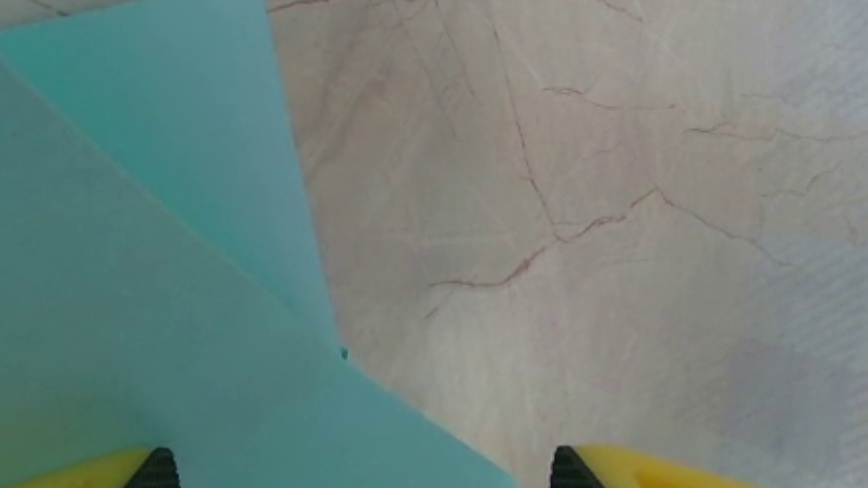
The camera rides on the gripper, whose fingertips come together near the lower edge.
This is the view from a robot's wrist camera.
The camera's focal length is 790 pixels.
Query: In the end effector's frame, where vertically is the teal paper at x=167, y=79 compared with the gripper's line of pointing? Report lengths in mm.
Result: Up by 45 mm
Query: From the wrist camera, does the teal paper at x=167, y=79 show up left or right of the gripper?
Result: Left
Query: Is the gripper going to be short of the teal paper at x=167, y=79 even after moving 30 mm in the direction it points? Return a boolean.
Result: False
